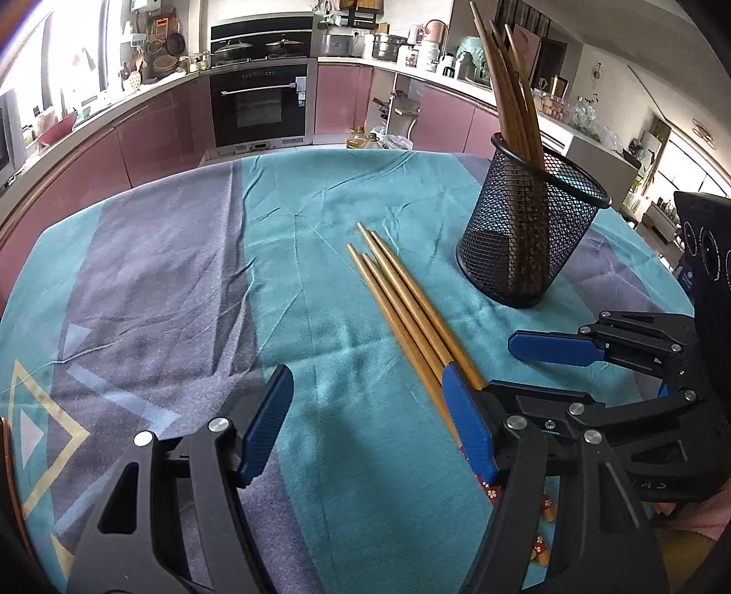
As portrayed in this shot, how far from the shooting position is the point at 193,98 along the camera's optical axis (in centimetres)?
132.0

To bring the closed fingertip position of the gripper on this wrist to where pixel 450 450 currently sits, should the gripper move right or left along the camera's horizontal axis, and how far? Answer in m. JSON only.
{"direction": "right", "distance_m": 0.036}

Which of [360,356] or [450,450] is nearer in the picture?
[450,450]

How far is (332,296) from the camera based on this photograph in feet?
0.494

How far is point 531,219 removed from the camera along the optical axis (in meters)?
0.127

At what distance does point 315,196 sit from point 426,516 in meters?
0.220

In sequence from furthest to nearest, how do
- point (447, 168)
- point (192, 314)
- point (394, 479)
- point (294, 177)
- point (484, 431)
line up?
point (447, 168) → point (294, 177) → point (192, 314) → point (394, 479) → point (484, 431)

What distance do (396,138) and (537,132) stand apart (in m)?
1.495

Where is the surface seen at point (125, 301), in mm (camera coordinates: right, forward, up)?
(-149, 126, -4)

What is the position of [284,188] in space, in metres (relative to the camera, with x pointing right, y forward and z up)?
(-0.068, 0.215, 0.089)

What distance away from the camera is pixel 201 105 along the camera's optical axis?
138.8cm

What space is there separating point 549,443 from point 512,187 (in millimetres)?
122

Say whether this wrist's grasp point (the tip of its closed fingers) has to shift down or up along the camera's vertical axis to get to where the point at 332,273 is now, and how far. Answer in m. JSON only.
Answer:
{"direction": "up", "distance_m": 0.047}

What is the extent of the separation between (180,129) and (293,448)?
5.791 ft

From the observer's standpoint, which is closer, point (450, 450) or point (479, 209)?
point (450, 450)

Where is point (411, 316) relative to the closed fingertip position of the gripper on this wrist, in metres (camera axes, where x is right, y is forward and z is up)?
(0.024, 0.015, 0.023)

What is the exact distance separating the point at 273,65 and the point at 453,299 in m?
2.126

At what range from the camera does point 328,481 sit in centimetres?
9.0

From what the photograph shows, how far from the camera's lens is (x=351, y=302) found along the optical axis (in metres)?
0.150

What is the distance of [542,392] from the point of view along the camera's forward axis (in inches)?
3.55

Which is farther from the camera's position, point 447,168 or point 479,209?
point 447,168

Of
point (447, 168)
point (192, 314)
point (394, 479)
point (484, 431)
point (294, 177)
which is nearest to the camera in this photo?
point (484, 431)

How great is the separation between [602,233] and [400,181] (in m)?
0.279

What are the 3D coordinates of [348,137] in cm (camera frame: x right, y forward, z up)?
(-14.7, 202.8, 127.9)

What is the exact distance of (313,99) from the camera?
1.693 metres

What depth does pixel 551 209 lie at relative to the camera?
11.6cm

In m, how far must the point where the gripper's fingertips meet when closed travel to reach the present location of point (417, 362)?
0.025
